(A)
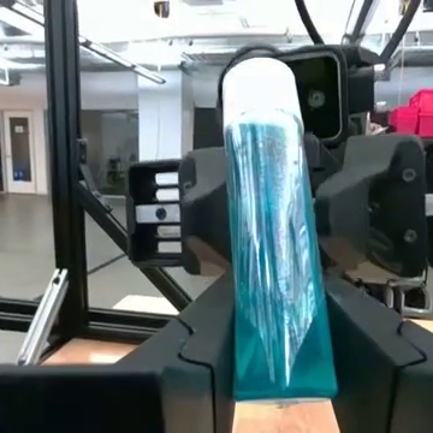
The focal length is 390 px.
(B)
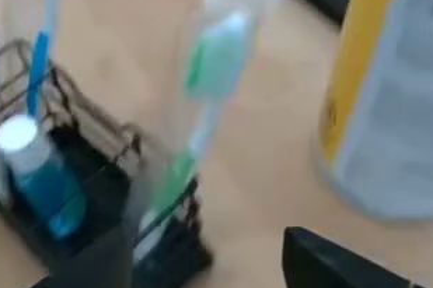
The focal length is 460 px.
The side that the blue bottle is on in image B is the left.
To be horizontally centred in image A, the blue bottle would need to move left.
